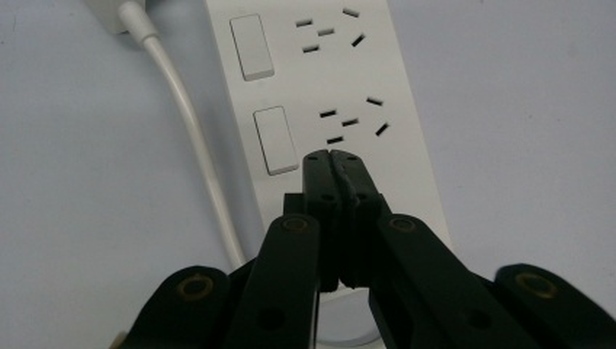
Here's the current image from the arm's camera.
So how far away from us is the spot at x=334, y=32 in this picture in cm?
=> 14.6
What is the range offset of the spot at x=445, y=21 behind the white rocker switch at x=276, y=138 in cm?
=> 3.9
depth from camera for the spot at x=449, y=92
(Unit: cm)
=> 17.8
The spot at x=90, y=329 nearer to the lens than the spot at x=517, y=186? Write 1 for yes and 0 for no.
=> 1
